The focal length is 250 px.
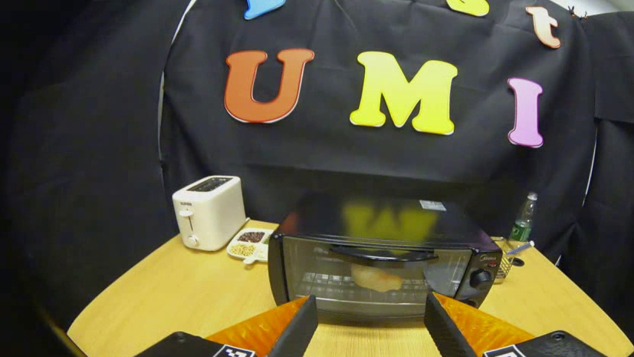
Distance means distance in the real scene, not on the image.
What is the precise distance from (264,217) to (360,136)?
1.428ft

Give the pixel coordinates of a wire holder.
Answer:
(506, 262)

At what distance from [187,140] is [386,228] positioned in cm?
77.1

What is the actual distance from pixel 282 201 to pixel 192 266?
389 millimetres

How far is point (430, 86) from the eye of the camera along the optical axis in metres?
0.652

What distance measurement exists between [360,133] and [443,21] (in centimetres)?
56.0

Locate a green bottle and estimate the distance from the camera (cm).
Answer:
[522,219], 46.2 cm

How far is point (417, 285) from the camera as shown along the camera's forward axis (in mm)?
289

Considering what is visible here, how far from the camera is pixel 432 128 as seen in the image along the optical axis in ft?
2.211

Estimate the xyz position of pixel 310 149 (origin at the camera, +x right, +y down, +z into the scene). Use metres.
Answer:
(-0.021, -0.100, 0.742)

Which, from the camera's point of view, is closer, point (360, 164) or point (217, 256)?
point (217, 256)

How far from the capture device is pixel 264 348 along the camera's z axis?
8.2cm

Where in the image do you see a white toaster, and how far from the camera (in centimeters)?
(208, 211), 50.8 centimeters

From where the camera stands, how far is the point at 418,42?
63.3 cm

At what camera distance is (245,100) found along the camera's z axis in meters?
0.739

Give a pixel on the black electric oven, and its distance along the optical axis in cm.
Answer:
[379, 262], 25.5 cm

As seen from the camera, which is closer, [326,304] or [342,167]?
[326,304]

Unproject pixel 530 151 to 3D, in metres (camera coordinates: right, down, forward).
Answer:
(0.723, -0.125, 0.602)

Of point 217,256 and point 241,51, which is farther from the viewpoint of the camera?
point 241,51

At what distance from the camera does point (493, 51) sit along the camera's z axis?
23.03 inches

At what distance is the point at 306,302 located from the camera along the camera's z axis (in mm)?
134
